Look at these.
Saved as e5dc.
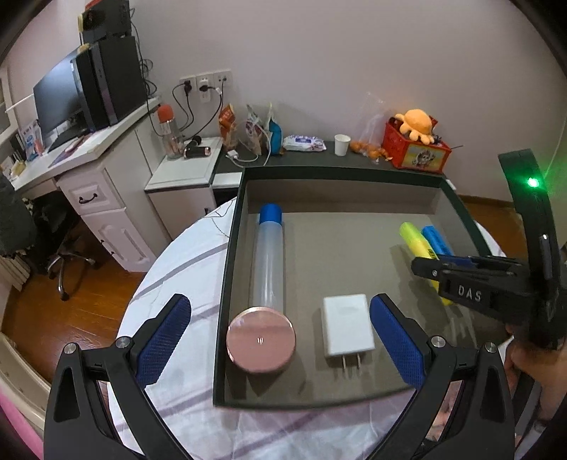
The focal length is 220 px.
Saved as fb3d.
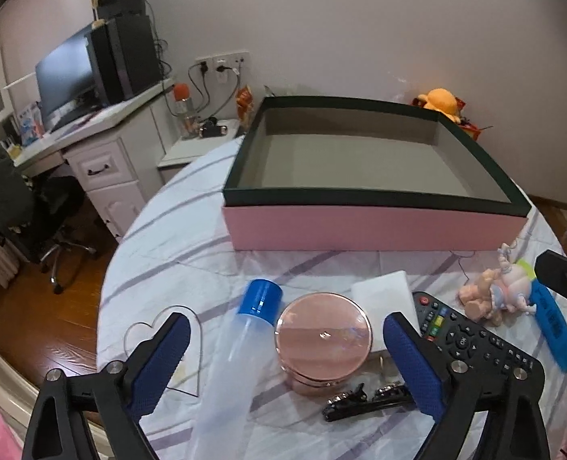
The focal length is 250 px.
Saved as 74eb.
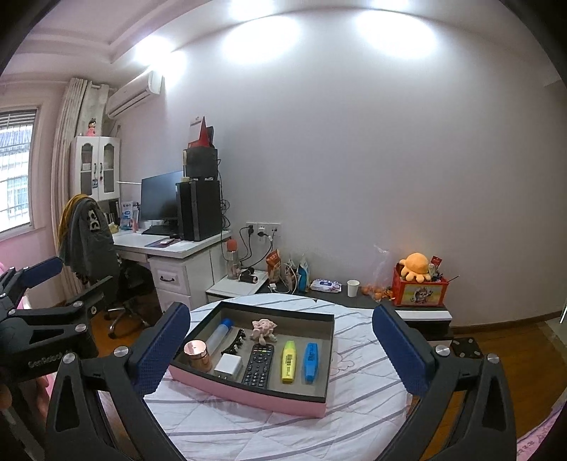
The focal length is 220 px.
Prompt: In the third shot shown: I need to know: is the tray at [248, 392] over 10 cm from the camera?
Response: Yep.

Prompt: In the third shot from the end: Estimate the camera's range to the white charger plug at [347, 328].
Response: 15.5 cm.

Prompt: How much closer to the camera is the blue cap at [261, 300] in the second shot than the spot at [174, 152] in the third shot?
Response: 141.4 cm.

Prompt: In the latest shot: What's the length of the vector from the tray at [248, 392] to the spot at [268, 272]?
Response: 114.7 cm.

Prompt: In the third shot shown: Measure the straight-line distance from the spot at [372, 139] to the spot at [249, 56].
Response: 112.0 cm.

